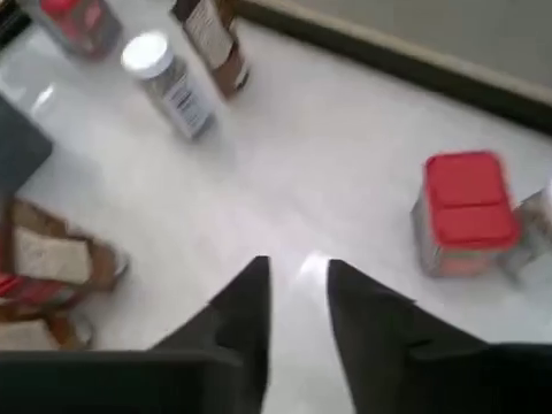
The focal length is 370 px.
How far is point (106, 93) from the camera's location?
476 mm

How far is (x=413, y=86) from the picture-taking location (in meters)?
0.375

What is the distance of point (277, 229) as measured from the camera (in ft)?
1.126

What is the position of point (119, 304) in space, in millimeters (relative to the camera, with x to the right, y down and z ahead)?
(-148, 92, 346)

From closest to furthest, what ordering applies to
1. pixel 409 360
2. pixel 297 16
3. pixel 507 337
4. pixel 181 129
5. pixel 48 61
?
pixel 409 360, pixel 507 337, pixel 181 129, pixel 297 16, pixel 48 61

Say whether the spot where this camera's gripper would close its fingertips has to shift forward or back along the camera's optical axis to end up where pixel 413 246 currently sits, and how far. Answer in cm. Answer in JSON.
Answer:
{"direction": "forward", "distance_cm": 20.0}

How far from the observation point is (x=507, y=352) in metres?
0.039

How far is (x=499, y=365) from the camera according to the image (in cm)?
4.0

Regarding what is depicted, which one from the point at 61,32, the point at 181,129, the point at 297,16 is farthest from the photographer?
the point at 61,32

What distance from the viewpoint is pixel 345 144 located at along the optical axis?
365mm

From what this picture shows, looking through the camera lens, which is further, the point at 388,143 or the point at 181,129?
the point at 181,129

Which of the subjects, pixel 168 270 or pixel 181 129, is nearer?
pixel 168 270

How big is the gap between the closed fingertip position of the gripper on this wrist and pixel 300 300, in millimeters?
211

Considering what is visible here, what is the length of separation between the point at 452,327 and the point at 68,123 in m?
0.515

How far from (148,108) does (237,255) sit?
22.8 centimetres

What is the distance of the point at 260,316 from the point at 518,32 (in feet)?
1.437

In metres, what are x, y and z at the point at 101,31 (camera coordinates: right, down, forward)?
(-0.232, -0.233, 0.488)

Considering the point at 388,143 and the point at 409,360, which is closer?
the point at 409,360

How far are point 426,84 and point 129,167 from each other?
1.059ft

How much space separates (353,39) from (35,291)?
15.32 inches

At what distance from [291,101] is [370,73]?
0.087m

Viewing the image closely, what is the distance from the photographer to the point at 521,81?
0.342 meters

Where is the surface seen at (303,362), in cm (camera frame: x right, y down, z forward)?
(2.1, 12.1, 29.0)

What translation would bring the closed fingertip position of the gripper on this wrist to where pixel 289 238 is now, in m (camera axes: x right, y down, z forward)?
(0.004, 0.009, 0.228)

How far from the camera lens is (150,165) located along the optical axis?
40.9cm

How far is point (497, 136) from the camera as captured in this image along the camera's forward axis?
33.3cm

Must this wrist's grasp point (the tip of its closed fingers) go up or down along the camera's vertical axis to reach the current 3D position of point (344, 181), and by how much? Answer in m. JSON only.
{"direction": "up", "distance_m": 0.043}
